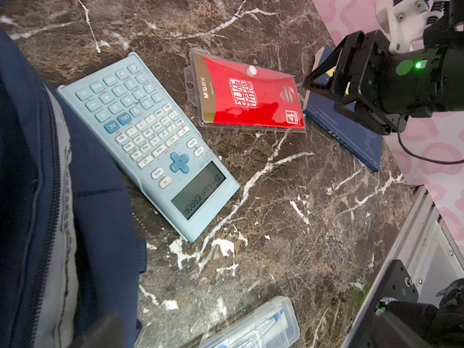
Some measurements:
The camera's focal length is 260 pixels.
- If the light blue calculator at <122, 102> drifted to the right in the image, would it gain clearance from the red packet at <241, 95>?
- No
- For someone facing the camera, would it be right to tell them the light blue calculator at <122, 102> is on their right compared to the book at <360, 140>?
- Yes
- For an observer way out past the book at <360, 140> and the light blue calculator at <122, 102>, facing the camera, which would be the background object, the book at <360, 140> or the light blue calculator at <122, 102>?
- The light blue calculator
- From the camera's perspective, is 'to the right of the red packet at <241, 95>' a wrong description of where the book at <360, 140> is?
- No
